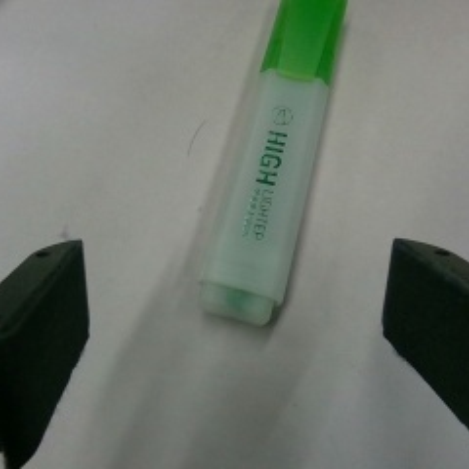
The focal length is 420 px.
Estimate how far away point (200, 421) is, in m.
0.119
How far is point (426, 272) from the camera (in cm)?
8.1
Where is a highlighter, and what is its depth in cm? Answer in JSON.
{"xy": [247, 262], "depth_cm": 11.8}
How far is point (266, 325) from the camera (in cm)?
12.7
